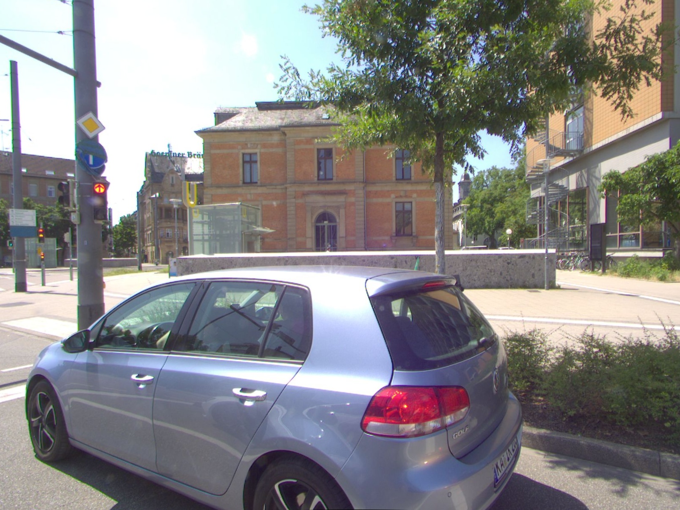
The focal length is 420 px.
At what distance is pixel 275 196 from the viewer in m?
33.9

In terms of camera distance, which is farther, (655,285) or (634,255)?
(634,255)

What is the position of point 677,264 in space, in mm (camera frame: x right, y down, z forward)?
(15426, 408, 18613)

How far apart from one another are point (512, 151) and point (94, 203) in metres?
8.32

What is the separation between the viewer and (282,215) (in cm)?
3384

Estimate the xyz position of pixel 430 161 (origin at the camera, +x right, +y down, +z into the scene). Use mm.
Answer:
(1058, -1044, 4855)

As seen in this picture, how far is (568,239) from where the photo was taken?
27.9 meters

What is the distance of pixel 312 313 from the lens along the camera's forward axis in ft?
10.4

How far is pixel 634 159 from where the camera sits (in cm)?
2288

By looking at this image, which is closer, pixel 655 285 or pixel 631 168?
pixel 655 285

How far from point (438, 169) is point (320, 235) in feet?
128

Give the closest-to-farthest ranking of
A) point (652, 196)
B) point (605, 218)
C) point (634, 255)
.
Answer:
point (652, 196)
point (634, 255)
point (605, 218)

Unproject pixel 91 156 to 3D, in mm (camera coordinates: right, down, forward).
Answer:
(-5389, -2058, 9270)

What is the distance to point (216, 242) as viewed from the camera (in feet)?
82.1

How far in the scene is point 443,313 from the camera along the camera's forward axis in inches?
106

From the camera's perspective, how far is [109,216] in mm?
9293

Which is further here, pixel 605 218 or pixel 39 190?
pixel 39 190

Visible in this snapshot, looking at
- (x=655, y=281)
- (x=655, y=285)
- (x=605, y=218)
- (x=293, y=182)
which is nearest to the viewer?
(x=655, y=285)

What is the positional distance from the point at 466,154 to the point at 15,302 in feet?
55.4

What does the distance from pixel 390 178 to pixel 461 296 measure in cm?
3132

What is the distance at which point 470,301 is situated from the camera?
8.48 feet

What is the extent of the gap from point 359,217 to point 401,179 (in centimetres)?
451

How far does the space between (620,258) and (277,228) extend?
23839 millimetres
